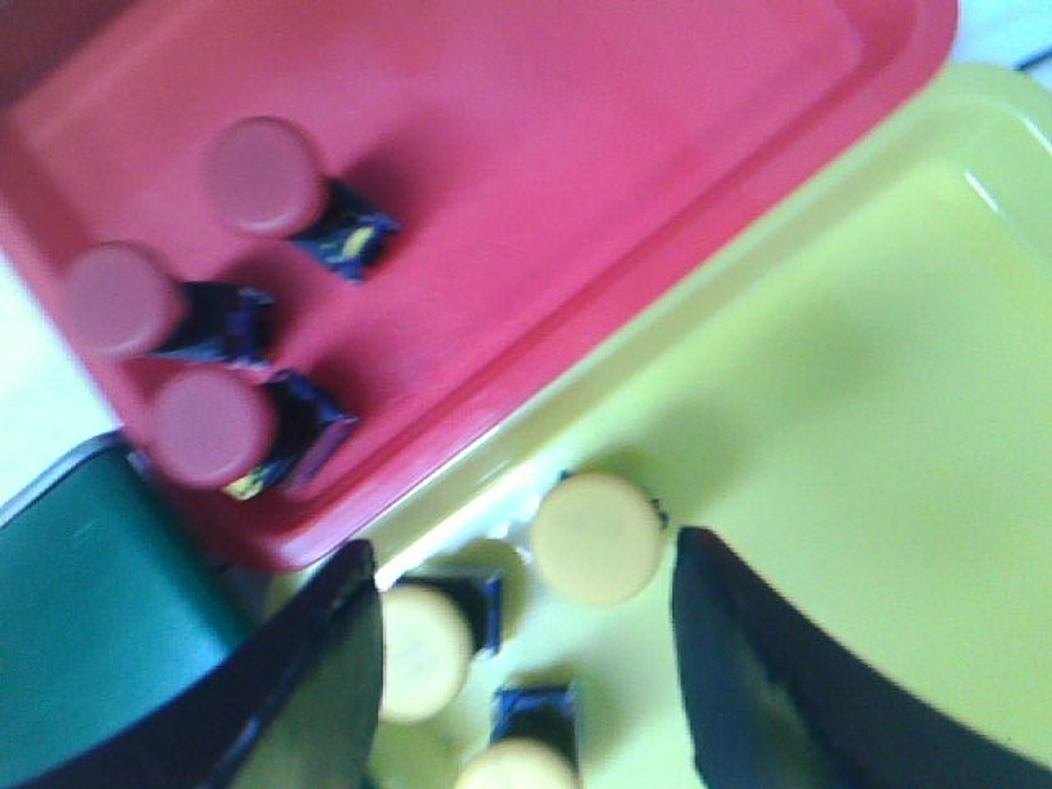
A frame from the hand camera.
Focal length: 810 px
Is the yellow button at (597, 525) too wide to fit between gripper fingers opened all the way to 2.5 centimetres? Answer yes or no.
yes
Tell me the move, in the camera's own directions (left/right, up/down, forward/back), that brings the yellow tray at (830, 401) to where the red tray at (564, 155) is. Report lengths in cm.
9.5 left, 9.4 up, 1.8 forward
Quick one: in the image, is the yellow button at (597, 525) right of the yellow tray at (830, 401) or left of it?
left
From the yellow tray at (830, 401), is the yellow button at (597, 525) down or up in the frame?
down
